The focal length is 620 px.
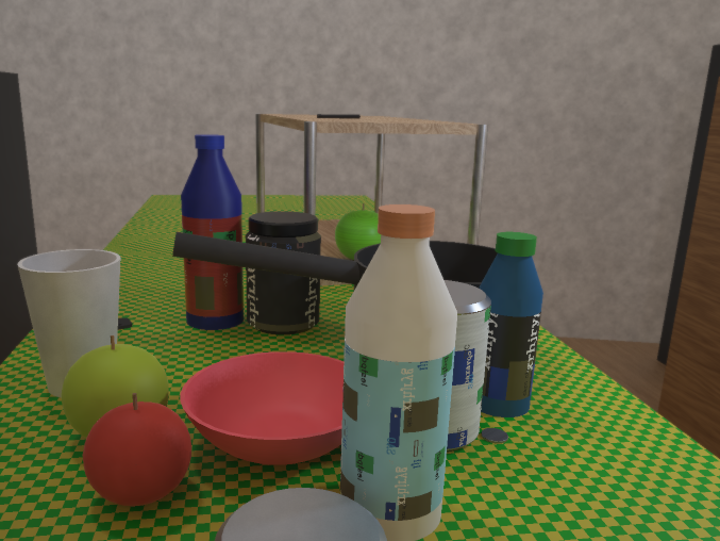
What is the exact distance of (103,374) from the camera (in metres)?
0.41

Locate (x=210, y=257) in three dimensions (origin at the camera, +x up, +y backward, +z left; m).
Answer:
(0.012, -0.545, 0.132)

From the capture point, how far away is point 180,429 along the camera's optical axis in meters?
0.37

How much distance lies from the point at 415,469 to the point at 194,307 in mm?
389

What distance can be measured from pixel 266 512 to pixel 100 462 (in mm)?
105

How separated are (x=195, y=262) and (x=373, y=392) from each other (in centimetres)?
37.1

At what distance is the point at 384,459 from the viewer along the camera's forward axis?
33.8cm

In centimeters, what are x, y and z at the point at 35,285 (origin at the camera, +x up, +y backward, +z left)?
(-1.2, -46.8, 24.8)

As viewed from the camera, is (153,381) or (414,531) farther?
(153,381)

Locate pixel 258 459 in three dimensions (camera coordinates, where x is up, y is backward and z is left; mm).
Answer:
(-121, -395, 65)

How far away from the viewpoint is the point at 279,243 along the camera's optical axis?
0.63 m

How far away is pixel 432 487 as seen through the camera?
1.152ft

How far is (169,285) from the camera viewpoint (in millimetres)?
815

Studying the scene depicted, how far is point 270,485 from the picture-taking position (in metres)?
0.40

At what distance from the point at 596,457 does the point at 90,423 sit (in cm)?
35.2

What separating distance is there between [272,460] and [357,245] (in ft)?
1.70

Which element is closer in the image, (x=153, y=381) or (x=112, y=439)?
(x=112, y=439)

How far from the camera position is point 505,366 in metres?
0.49

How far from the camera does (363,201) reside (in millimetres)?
1567

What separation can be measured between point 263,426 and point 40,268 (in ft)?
0.77
